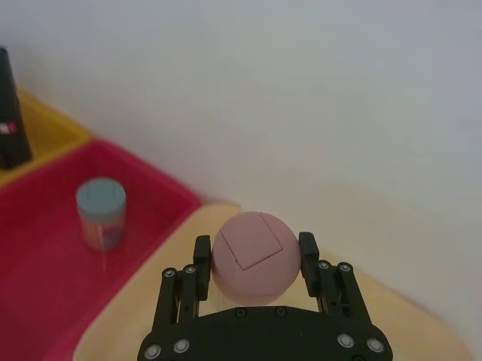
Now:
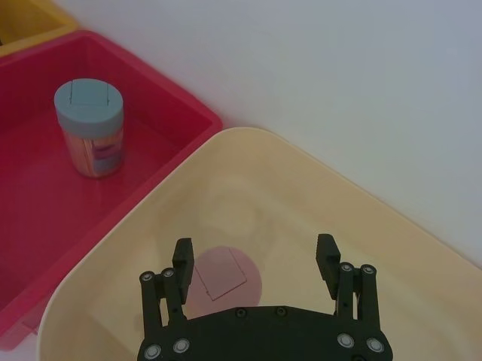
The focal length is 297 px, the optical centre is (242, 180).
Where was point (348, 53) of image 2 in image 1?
[280, 154]
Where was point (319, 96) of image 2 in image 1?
[268, 181]
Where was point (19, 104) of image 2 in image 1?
[46, 199]
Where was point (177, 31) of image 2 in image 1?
[164, 140]
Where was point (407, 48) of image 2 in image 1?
[315, 152]
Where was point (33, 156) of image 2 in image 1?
[54, 238]
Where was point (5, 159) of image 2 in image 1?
[33, 242]
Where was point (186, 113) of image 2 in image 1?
[173, 196]
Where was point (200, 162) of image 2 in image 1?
[184, 234]
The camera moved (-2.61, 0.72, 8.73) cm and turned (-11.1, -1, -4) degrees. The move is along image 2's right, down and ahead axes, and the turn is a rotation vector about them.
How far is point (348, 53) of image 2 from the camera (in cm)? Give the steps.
Match in image 1: (280, 154)
Lens distortion: small
With the camera's turn undone = (280, 154) rotated by (11.1, 1, 4) degrees = (291, 97)
Parallax in x = 291 - 348 = -57 px
Pixels from centre = 291 - 242 = 49 px
Depth = (focal length × move right - pixels from centre × move ahead) / parallax = (297 × (-2.61) - 49 × 8.73) / (-57) = (-775.17 - 427.77) / (-57) = -1202.94 / (-57) = 21.1 cm
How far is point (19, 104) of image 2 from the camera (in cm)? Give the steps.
Match in image 1: (46, 199)
Lens distortion: small
With the camera's turn undone = (46, 199) rotated by (11.1, 1, 4) degrees = (52, 128)
Parallax in x = 52 - 19 = 33 px
Pixels from centre = 52 - 242 = -190 px
Depth = (focal length × move right - pixels from centre × move ahead) / parallax = (297 × (-2.61) - (-190) × 8.73) / 33 = (-775.17 - (-1658.7)) / 33 = 883.53 / 33 = 26.8 cm
